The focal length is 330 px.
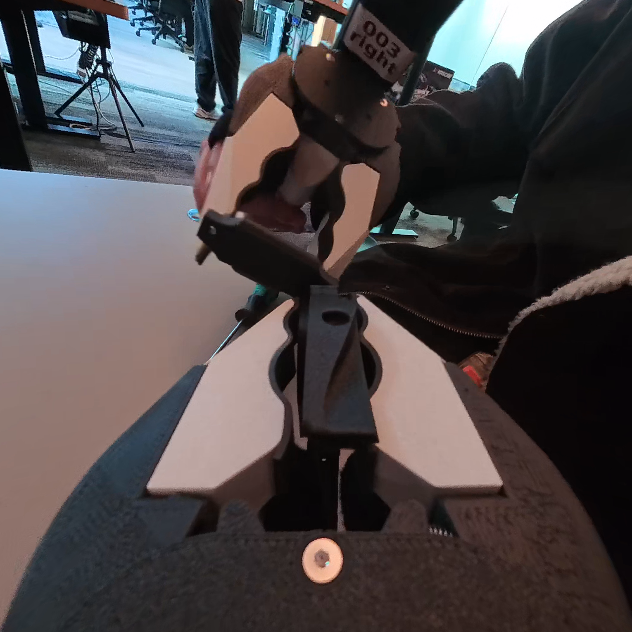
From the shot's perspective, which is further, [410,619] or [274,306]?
[274,306]

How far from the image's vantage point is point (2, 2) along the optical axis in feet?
3.198

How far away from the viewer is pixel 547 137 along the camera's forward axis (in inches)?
11.76

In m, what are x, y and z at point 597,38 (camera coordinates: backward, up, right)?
(-0.280, 0.234, 0.238)

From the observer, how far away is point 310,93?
19.0cm

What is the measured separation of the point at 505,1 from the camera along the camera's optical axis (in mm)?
3218

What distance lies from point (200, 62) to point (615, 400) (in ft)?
11.773

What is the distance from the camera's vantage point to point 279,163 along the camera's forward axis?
19.3 centimetres

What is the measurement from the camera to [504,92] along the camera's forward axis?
35.1 centimetres

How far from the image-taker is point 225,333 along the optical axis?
259mm

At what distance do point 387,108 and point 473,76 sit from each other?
4325 millimetres

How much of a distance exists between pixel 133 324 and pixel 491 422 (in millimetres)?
240

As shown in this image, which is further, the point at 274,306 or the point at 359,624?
the point at 274,306

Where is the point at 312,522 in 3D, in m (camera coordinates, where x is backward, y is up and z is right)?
(-0.169, -0.107, -0.002)

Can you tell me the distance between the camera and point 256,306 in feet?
0.921

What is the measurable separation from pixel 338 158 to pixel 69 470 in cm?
22.3

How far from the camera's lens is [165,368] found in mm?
222

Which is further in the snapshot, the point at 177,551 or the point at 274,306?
the point at 274,306

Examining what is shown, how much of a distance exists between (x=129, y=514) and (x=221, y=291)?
0.248 meters

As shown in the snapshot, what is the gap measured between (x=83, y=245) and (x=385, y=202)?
25.5 cm

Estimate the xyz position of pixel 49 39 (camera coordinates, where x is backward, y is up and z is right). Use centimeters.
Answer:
(-335.6, 260.8, -250.8)
